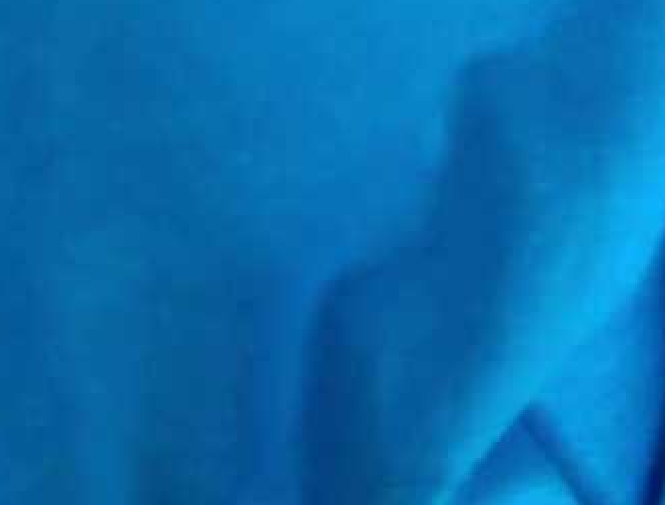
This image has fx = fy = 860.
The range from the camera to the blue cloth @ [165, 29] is 0.079 meters.
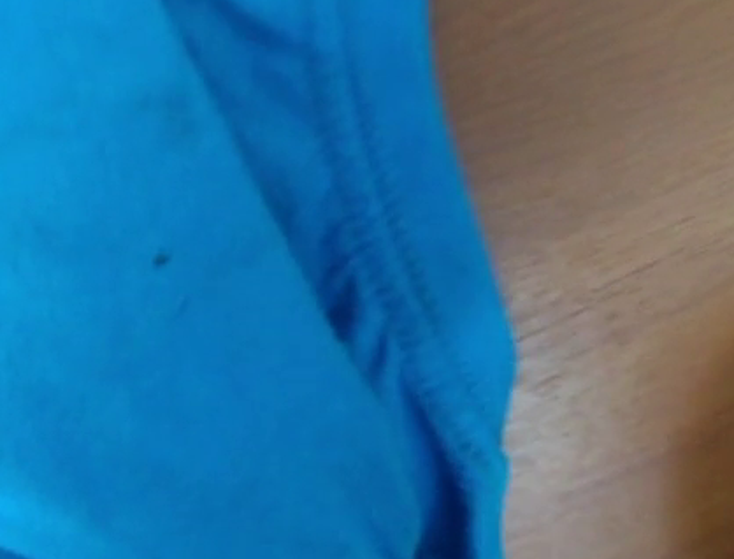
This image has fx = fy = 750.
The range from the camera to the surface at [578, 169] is 0.136 meters.
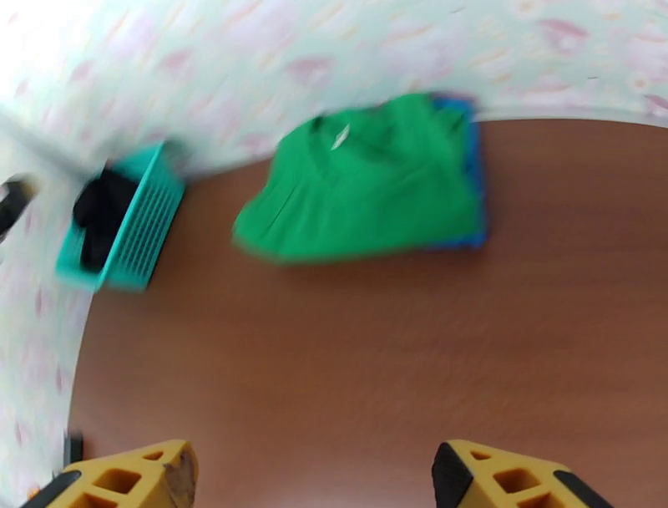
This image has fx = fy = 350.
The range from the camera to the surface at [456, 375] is 0.280 meters.
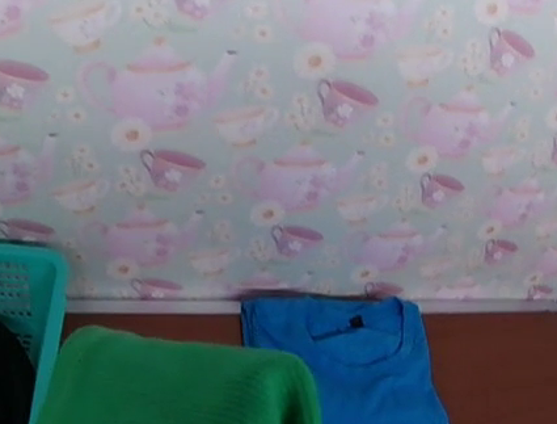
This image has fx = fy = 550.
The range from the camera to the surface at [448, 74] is 0.540 meters.
